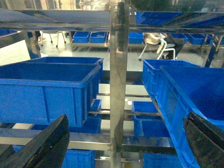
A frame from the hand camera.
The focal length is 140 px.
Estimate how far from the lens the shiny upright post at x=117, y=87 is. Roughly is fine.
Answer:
41cm
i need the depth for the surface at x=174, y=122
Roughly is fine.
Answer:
45cm
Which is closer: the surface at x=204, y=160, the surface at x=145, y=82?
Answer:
the surface at x=204, y=160
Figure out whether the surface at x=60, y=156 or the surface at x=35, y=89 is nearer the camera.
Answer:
the surface at x=60, y=156
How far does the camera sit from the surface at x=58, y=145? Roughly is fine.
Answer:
8cm
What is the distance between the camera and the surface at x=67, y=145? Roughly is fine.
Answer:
10cm
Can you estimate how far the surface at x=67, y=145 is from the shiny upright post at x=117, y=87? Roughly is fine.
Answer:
31cm
